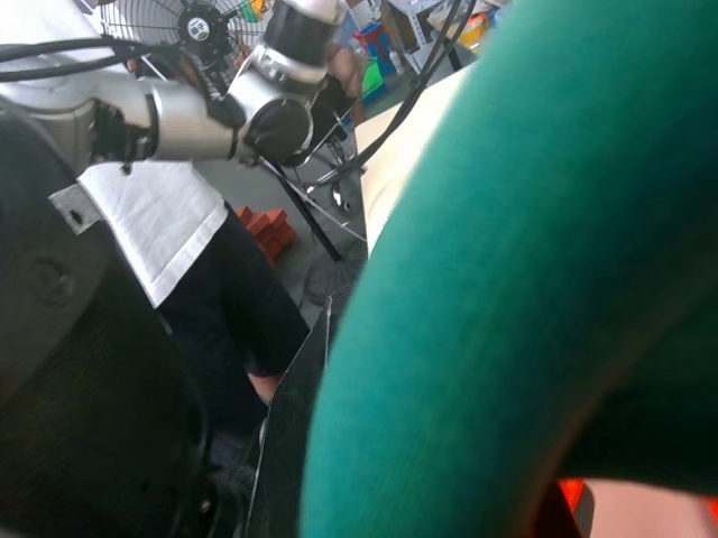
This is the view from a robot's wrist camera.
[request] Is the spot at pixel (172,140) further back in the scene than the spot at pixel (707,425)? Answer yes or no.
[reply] Yes
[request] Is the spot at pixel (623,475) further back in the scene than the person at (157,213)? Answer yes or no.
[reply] No
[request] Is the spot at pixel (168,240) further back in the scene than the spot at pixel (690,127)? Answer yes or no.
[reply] Yes
